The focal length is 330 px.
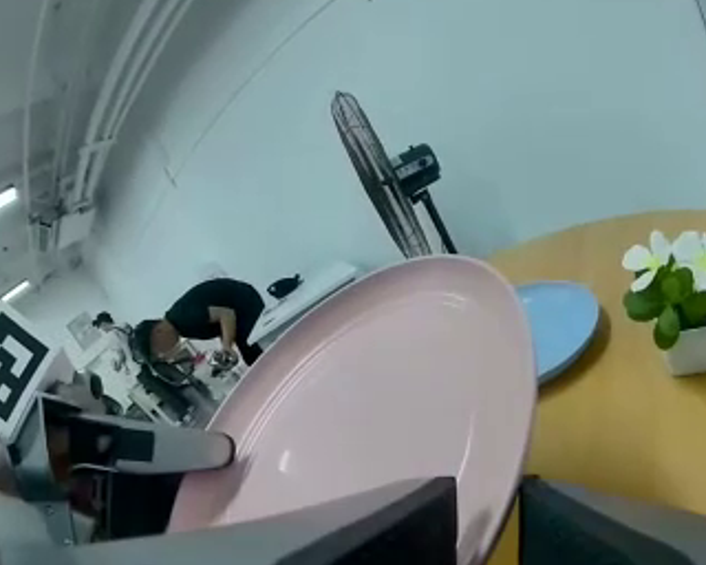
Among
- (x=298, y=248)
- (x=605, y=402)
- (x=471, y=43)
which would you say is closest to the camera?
(x=605, y=402)

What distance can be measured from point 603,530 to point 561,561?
0.063 feet

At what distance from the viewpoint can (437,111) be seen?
1.638 m

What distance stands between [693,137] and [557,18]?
0.786 m

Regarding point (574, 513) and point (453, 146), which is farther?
point (453, 146)

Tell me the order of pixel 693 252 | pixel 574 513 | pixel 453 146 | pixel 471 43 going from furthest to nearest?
1. pixel 453 146
2. pixel 471 43
3. pixel 693 252
4. pixel 574 513

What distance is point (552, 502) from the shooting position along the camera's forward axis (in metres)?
0.068

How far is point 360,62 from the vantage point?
1795 mm

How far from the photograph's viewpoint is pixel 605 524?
51 millimetres

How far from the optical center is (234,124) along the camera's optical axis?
2567 mm

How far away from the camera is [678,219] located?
1.414 feet

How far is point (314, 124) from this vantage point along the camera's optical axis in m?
2.164

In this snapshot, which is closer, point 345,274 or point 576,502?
point 576,502

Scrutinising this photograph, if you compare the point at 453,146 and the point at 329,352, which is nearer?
the point at 329,352

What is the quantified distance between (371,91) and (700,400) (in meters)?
2.042

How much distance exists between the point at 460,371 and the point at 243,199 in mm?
2958

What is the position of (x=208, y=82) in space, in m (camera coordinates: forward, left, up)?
(2.551, 1.201, 1.514)

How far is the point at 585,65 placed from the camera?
3.491ft

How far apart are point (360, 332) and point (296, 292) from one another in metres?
1.910

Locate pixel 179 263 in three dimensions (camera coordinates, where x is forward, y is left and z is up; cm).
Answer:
(388.6, 194.0, 22.5)

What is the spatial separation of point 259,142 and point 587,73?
2157 mm

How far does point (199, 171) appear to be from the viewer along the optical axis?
302.1 cm

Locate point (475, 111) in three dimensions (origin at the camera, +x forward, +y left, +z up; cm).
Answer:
(151.1, -54.7, 86.9)
